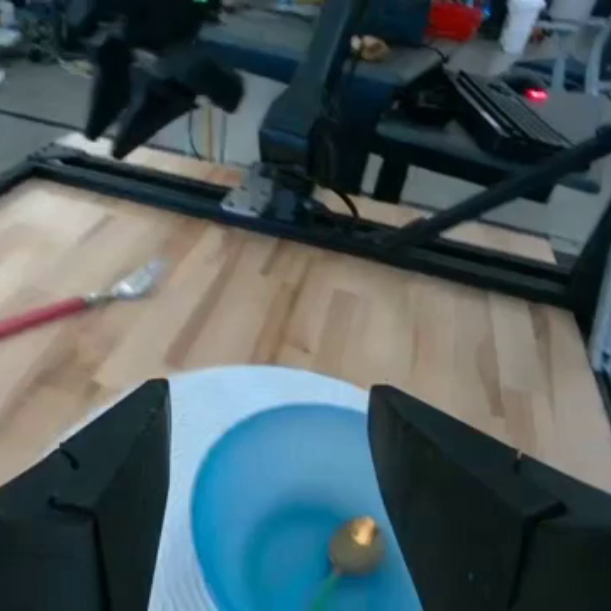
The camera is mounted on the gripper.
How much must you move, and which ways, to put your fingers on the bowl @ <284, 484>? Reply in plain English. -> It needs 3.0 centimetres right, 19.4 centimetres down and 22.8 centimetres forward.
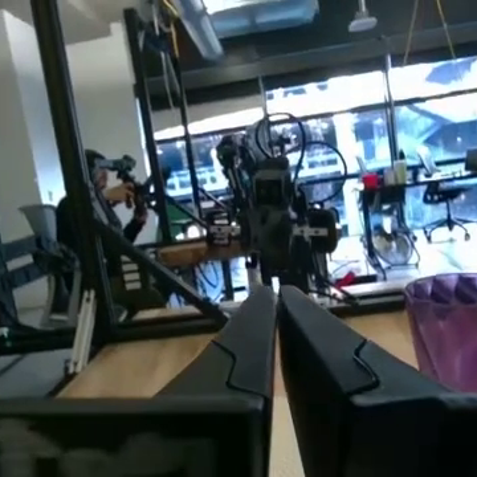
How much must you move, and which ways, to put your fingers on the cup @ <459, 350>? Reply in plain English. -> It needs 15.0 centimetres right, 13.7 centimetres down and 17.5 centimetres forward.
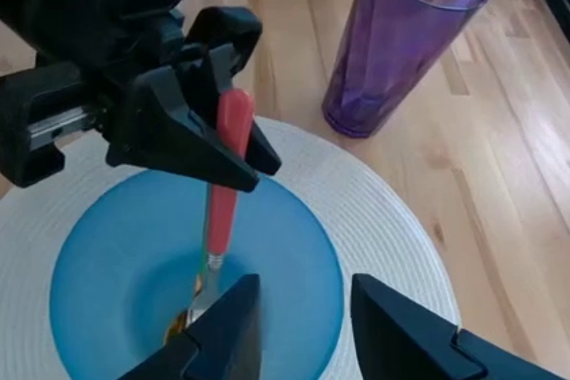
How much must you move, and which ways, to put your fingers on the red handle? Reply in plain English. -> It needs 3.1 centimetres left, 2.7 centimetres up and 14.1 centimetres forward.
